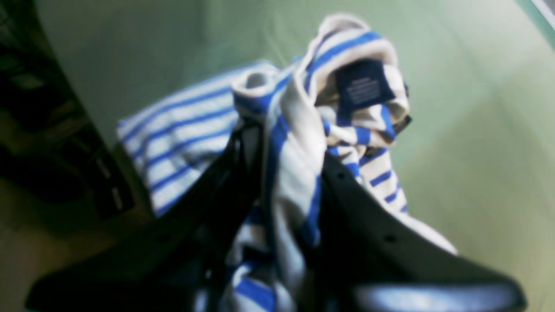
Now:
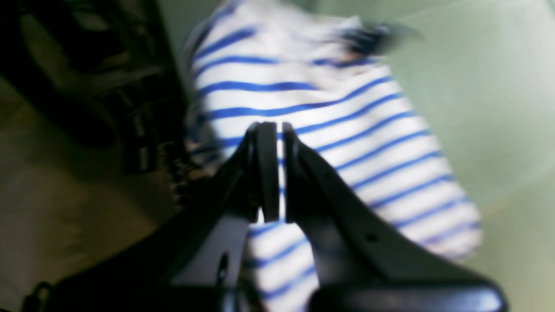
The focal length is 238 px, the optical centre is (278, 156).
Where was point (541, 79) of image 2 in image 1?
[437, 29]
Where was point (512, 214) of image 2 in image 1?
[434, 159]
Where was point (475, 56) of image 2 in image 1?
[371, 23]
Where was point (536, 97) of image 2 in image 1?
[435, 47]
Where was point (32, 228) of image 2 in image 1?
[20, 298]
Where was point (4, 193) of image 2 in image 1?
out of view
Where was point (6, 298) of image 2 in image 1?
out of view
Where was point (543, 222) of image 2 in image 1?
[464, 159]
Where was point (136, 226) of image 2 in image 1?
hidden
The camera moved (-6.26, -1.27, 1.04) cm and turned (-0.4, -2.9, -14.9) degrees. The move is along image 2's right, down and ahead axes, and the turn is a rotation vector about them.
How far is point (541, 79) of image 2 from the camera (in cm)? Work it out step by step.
Match in image 1: (437, 29)
Lens distortion: too large to triangulate
Depth by eye ≈ 28.2 cm
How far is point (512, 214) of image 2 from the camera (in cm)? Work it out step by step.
Match in image 1: (434, 159)
Lens distortion: small
With the camera's turn undone = (434, 159) rotated by (0.4, 2.9, 14.9) degrees = (445, 200)
Shift in x = 445 - 512 = -67 px
Pixels from centre = 445 - 278 = 167 px
Depth = (focal length · move right - pixels from centre · move ahead) / shift = (238 · (-6.26) - 167 · 1.04) / (-67) = (-1489.88 - 173.68) / (-67) = -1663.56 / (-67) = 24.8 cm
